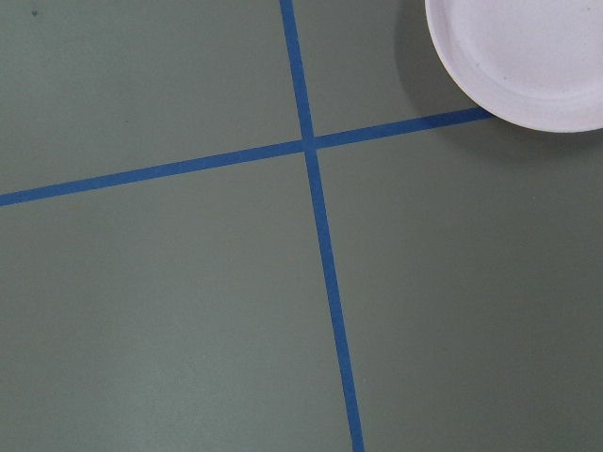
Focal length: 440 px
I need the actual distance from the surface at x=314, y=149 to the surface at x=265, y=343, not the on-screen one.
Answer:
172 millimeters
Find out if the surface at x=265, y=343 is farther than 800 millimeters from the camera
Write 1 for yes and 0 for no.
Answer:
0
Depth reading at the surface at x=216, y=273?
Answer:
382 millimeters
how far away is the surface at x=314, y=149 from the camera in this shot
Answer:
361 millimeters
